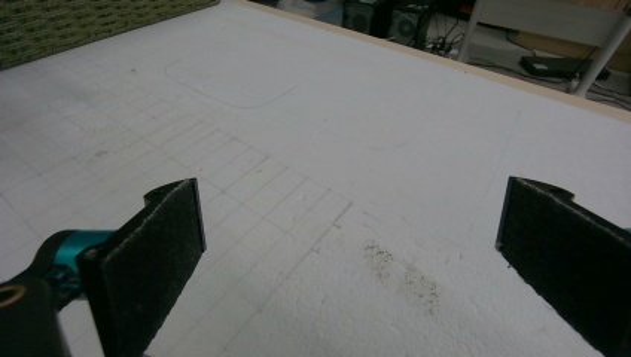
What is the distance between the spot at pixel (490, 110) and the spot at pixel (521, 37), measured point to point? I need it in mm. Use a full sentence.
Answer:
The actual distance between the spot at pixel (490, 110) and the spot at pixel (521, 37) is close to 2320 millimeters.
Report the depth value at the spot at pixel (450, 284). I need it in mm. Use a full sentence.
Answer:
The image puts the spot at pixel (450, 284) at a depth of 184 millimeters.
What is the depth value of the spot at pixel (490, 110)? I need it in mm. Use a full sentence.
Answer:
The spot at pixel (490, 110) appears at a camera distance of 321 millimeters.
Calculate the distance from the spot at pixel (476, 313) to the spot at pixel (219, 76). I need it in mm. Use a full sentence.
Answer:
The Euclidean distance from the spot at pixel (476, 313) to the spot at pixel (219, 76) measures 318 millimeters.
